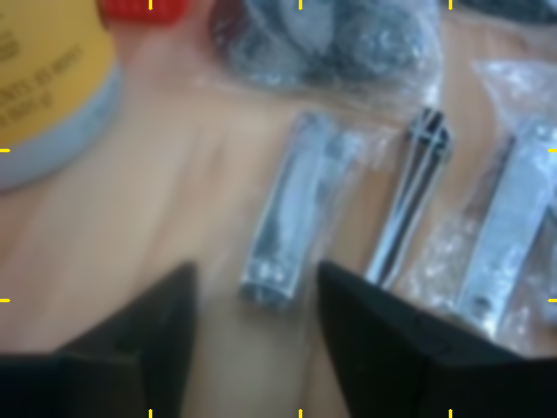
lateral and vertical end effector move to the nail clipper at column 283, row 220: right by 0.7 cm, then up by 1.2 cm
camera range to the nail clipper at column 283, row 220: 12.0 cm
